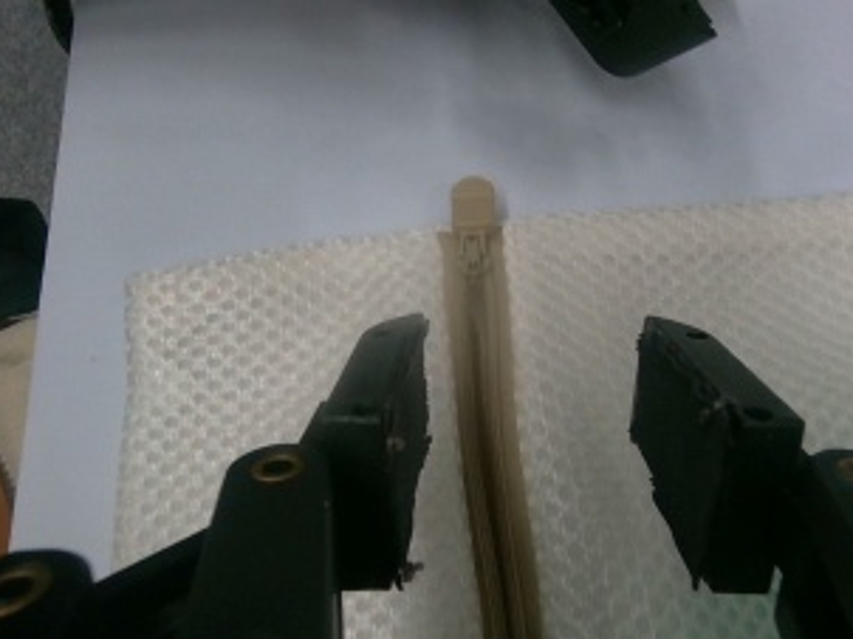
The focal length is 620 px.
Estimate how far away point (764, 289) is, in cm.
14.5
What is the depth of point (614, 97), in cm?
16.9
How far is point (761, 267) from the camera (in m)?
0.147
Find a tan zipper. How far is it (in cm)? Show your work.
Position in the image: (478, 303)
Endpoints: (458, 431), (514, 426)
Span in pixels = √((514 - 458)² + (431 - 426)²) = 56 px
Physical span ≈ 1.2 cm
Depth = focal length × physical span / span in pixels = 620 × 1.2 / 56 = 13.3 cm
